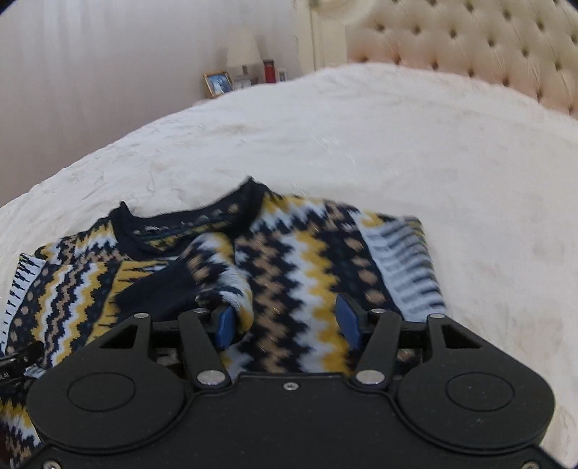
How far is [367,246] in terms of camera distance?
19.5 cm

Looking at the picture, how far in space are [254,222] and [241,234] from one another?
0.017 meters

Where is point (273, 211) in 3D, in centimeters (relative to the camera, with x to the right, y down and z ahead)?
(-1.7, -2.4, 23.3)

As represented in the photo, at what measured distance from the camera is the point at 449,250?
186mm

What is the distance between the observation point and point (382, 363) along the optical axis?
62 millimetres

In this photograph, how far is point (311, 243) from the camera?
19.8 centimetres

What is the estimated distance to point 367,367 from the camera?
60mm

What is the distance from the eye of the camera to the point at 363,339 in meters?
0.089

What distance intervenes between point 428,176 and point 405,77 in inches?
20.34

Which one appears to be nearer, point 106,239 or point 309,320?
point 309,320

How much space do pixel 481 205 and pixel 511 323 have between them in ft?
0.482

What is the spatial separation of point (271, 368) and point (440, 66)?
1028mm

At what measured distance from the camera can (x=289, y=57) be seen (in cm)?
108.6

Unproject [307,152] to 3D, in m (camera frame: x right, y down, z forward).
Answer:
(0.019, -0.116, 0.342)

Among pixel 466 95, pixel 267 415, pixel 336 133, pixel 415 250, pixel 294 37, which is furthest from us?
pixel 294 37

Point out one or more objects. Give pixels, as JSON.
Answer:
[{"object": "navy cuff", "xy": [163, 289]}]

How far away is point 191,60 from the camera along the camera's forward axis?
1.063m
